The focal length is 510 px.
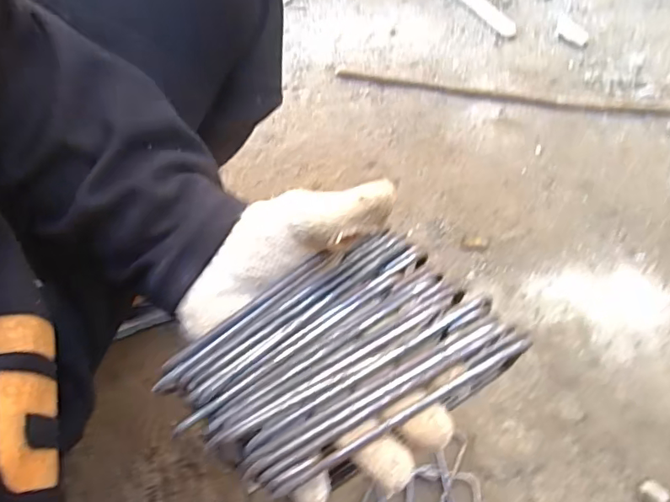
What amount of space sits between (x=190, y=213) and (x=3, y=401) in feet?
0.41

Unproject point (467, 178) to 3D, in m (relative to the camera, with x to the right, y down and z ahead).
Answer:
(0.161, -0.088, 0.616)

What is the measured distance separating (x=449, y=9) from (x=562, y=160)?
27.2cm

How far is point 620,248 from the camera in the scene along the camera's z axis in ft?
1.93

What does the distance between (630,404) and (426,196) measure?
315 millimetres

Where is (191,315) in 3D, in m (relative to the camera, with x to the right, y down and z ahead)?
(-0.074, 0.033, 0.273)

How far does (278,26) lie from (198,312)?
0.21 m

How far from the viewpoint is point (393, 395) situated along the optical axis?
24.7 centimetres

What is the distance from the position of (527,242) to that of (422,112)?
212 millimetres

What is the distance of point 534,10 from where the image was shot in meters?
0.71

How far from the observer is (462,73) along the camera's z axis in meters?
0.67

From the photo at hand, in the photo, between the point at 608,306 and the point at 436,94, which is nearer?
the point at 608,306

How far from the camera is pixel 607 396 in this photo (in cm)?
52.5

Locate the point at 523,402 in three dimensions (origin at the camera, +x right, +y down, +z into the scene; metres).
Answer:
(0.198, 0.158, 0.527)

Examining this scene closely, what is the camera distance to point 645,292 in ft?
1.88

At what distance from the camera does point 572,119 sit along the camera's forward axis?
0.64 meters

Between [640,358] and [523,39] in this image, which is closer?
[640,358]

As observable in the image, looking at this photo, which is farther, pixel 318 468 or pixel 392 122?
pixel 392 122

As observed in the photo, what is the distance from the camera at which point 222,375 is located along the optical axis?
0.27 metres

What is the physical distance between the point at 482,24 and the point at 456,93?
0.13 m

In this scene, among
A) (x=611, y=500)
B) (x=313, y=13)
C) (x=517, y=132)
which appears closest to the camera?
(x=611, y=500)

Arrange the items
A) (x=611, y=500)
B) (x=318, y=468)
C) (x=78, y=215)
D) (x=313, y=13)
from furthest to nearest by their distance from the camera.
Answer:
(x=313, y=13) > (x=611, y=500) > (x=78, y=215) > (x=318, y=468)

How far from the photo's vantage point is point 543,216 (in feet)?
1.97
